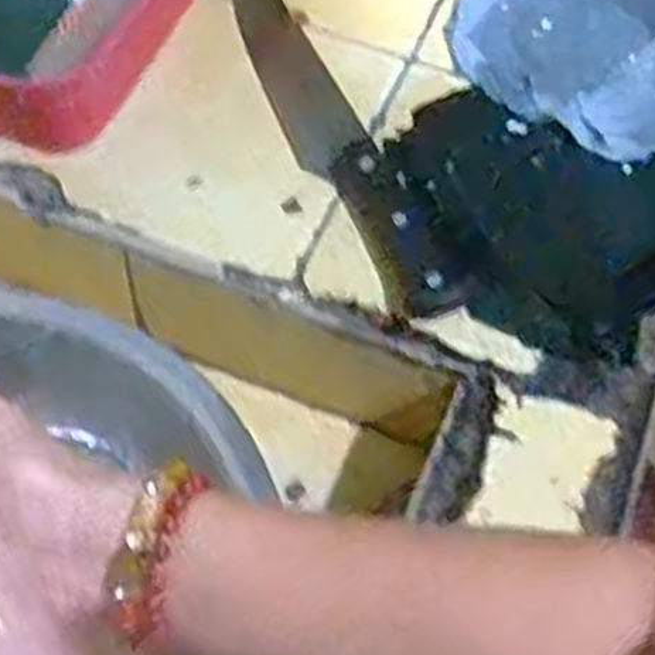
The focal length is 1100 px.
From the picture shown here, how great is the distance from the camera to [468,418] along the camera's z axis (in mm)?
564

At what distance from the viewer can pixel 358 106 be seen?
658 millimetres

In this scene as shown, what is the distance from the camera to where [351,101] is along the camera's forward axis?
0.66 meters

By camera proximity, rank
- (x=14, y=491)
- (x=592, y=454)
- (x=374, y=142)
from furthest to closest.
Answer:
(x=374, y=142)
(x=592, y=454)
(x=14, y=491)

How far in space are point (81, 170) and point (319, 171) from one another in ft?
0.45

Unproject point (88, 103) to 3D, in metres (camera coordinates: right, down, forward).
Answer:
(-0.142, -0.133, 0.641)

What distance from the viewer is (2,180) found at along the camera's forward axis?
62.3 centimetres

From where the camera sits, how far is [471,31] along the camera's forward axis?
2.293 ft

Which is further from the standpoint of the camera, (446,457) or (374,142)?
(374,142)

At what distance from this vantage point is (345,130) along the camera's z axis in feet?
2.12

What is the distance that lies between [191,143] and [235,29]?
0.296 ft

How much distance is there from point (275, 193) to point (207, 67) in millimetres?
99

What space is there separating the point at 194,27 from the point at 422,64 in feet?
0.48

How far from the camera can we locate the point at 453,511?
0.55 meters

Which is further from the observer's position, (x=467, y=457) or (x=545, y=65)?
(x=545, y=65)

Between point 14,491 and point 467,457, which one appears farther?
point 467,457

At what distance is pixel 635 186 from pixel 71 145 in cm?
33.2

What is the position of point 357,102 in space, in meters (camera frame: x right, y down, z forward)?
(0.018, -0.137, 0.659)

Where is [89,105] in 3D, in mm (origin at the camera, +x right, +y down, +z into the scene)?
(-141, -132, 641)

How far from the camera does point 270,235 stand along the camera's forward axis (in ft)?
2.03

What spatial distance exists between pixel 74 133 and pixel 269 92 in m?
0.12

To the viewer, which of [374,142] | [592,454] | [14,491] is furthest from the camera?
[374,142]

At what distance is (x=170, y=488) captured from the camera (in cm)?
40.2
